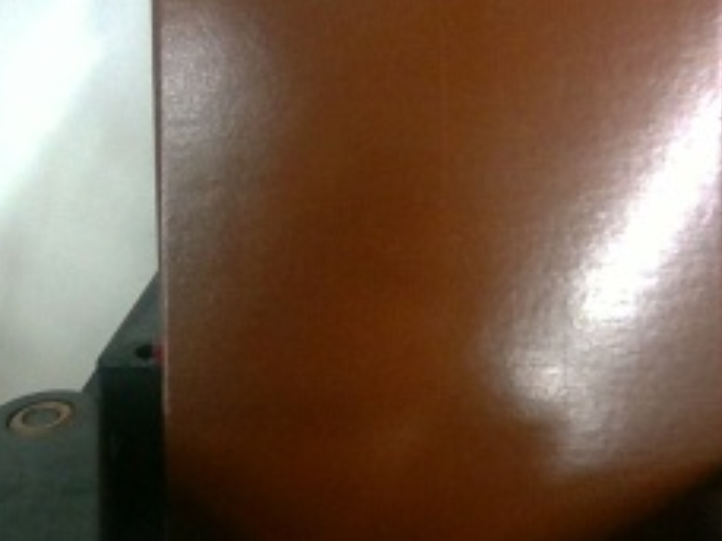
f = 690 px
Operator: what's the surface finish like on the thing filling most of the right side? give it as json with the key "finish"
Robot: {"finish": "glossy"}
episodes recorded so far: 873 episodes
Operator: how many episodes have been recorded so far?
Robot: 873 episodes have been recorded so far.
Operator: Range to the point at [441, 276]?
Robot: Somewhere near 0.070 m.
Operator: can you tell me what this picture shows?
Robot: it's a close-up of a shiny brown surface with a pale background and some dark hardware at the lower left.
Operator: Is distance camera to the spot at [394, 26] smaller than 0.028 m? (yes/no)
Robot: No.
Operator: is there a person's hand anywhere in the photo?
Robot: no, there's no hand in view.
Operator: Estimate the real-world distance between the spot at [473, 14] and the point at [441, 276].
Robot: They're about 0.026 m apart.
